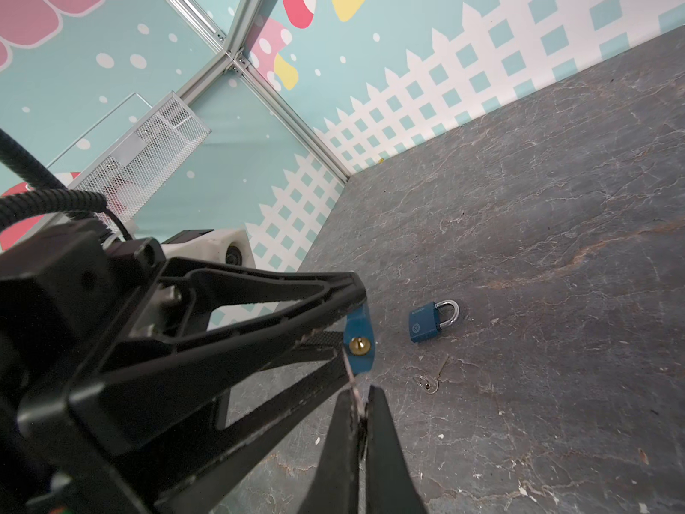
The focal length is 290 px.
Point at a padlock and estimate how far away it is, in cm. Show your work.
Pixel: (425, 320)
Edge pixels: (410, 330), (458, 306)
Span in the image = sqrt((458 - 410)**2 + (330 - 306)**2) = 54 px
Real span ~ 6.2 cm
Distance = focal length * real span / span in the image = 290 * 6.2 / 54 = 33.3 cm
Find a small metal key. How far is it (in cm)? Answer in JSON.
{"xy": [428, 382], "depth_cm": 29.7}
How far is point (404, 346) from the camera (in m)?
0.348
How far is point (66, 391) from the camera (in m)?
0.064
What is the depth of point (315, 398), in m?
0.106
